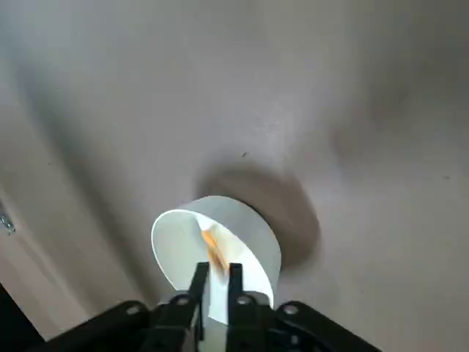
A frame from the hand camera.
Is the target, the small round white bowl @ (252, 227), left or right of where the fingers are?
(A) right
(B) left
A

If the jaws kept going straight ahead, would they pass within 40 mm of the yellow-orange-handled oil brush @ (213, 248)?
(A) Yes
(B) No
A

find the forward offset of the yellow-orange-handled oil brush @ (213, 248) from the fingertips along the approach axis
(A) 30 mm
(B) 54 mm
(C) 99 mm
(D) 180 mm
C

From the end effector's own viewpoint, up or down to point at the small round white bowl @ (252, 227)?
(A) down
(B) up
B

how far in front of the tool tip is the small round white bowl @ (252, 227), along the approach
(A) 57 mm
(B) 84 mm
A

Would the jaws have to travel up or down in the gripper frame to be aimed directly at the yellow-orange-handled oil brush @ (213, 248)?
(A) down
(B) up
A

